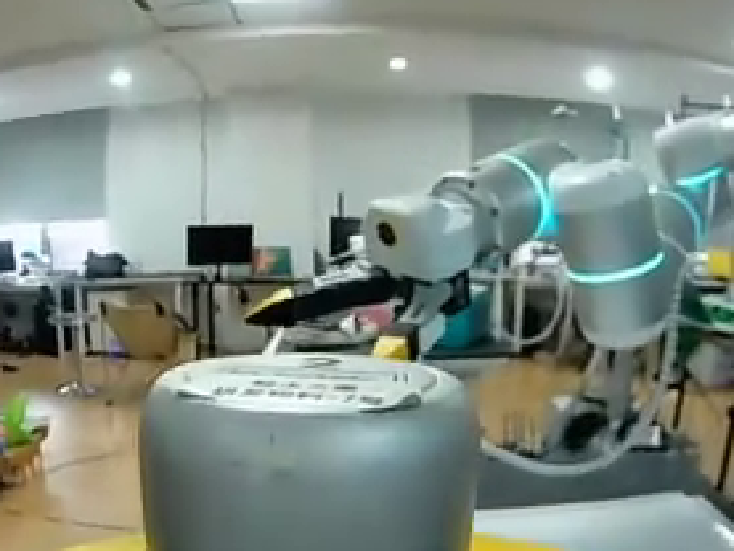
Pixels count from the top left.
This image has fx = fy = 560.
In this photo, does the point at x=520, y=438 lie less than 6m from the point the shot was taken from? yes
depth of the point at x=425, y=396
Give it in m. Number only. 0.08
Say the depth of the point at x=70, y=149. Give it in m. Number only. 4.75
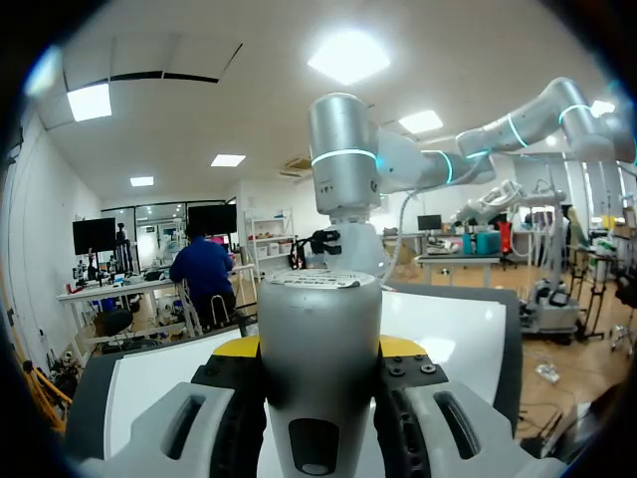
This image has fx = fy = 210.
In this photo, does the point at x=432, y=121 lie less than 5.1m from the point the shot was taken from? yes
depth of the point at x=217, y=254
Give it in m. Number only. 1.61
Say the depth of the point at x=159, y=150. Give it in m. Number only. 2.42
